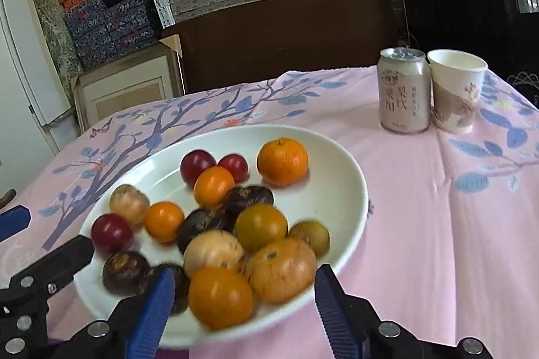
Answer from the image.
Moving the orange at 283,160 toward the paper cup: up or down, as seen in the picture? up
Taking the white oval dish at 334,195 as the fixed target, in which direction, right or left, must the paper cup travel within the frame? left
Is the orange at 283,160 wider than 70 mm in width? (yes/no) no
